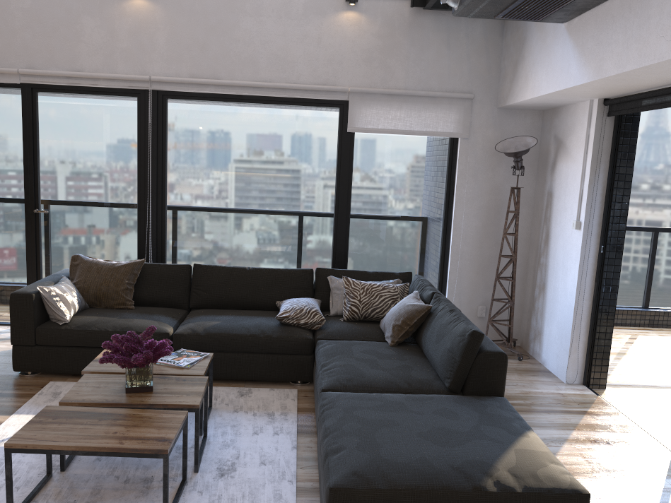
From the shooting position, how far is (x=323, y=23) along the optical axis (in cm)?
515

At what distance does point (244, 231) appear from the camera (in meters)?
5.42

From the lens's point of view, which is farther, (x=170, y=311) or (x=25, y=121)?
(x=25, y=121)

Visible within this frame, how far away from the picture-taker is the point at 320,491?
2.75m

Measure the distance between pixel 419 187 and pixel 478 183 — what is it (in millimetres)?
497

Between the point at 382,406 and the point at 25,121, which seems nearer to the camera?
the point at 382,406

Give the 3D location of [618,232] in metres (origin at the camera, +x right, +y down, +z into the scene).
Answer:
(2.01, -0.14, 4.50)

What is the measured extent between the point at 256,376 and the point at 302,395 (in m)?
0.36

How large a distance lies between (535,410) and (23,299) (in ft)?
11.3

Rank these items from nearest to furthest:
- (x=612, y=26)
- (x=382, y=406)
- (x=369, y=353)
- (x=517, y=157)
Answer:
(x=382, y=406) → (x=612, y=26) → (x=369, y=353) → (x=517, y=157)

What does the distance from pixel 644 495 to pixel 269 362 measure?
233 cm

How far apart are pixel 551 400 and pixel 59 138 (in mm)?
4370

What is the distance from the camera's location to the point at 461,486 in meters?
2.34

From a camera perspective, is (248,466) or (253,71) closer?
(248,466)

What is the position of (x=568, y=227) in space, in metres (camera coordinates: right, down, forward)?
(1.74, -0.18, 4.72)

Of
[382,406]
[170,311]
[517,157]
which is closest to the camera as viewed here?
[382,406]

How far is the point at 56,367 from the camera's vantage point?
418 centimetres

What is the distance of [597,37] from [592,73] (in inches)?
7.4

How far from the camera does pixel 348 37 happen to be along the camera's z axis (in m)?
5.17

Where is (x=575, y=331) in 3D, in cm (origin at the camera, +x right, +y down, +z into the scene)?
(175, 59, 459)

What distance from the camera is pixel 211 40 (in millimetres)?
5112

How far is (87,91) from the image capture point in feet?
17.0

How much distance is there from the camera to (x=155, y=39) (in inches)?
200
